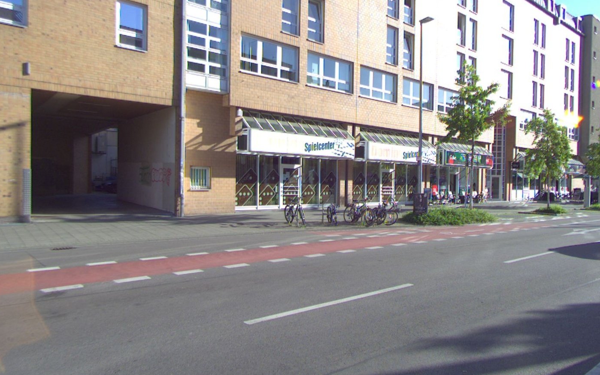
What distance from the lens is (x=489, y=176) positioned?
36.0 metres

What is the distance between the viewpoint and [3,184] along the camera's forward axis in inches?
550

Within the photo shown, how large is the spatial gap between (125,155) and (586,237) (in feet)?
68.7

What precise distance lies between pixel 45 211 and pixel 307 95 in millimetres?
12478

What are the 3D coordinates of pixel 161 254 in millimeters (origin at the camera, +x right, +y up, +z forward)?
(-3058, -1421, 9550)

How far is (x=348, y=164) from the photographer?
24.5 meters

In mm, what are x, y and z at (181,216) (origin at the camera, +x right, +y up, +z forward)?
(-4688, -1124, 17096)

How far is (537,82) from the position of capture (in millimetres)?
38675

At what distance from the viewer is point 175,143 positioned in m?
17.6

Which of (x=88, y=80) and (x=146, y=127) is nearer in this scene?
(x=88, y=80)

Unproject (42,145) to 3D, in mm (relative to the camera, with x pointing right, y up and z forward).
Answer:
(-17095, 2700, 28893)

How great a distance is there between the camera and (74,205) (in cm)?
1958

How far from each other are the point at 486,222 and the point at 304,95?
34.1 feet

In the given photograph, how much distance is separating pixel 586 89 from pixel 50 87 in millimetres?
51198

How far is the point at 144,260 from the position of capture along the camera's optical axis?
8.64m

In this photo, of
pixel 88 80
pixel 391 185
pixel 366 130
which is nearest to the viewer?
pixel 88 80

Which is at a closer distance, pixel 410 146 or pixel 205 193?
pixel 205 193

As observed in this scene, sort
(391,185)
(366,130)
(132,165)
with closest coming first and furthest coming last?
(132,165), (366,130), (391,185)

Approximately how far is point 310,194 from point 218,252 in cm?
1356

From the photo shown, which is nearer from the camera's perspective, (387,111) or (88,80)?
(88,80)

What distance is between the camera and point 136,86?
1642cm

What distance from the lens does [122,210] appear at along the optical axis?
1803cm

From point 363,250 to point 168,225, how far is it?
292 inches
